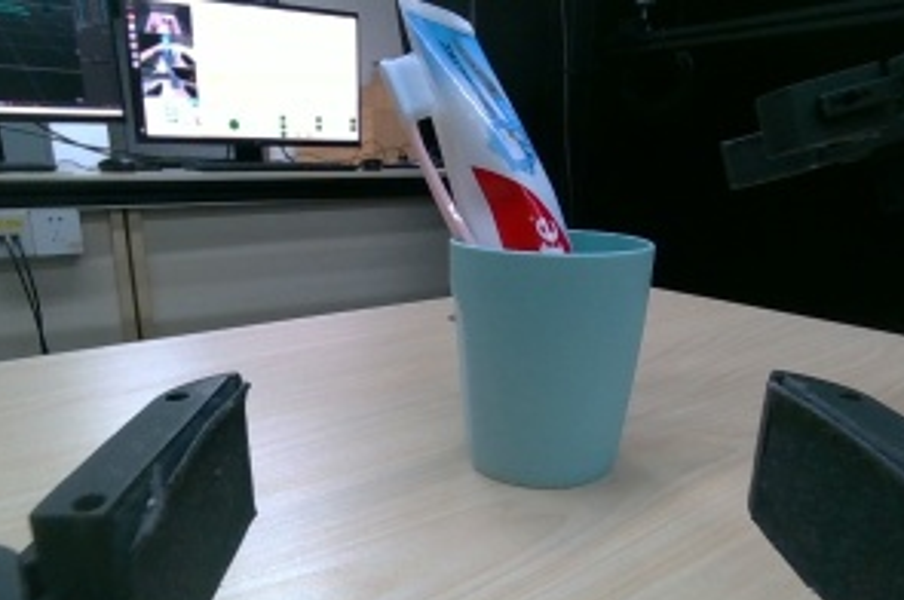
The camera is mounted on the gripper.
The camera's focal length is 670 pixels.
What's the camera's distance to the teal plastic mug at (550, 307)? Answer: 0.251 metres.
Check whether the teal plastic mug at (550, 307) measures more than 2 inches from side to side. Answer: Yes.
